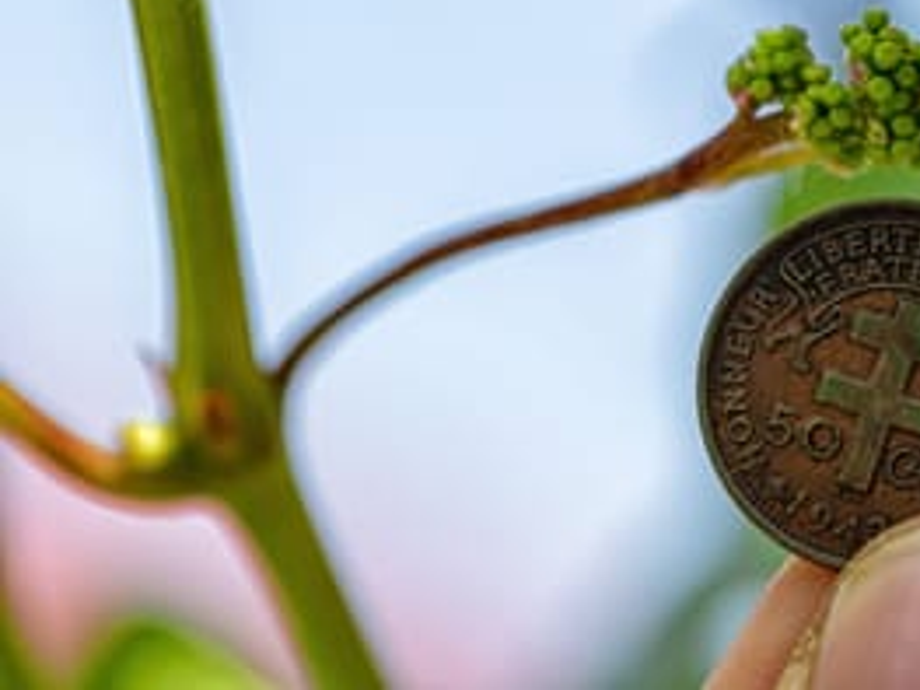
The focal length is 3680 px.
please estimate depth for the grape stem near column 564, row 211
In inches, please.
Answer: 7.3 in
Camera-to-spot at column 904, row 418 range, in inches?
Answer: 7.9 in
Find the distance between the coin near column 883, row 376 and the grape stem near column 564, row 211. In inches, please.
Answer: 1.0 in
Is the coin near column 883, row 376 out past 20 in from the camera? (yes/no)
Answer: no
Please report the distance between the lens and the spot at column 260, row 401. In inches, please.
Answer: 7.2 in
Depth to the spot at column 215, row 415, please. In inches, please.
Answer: 7.2 in
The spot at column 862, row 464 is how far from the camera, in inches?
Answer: 7.9 in
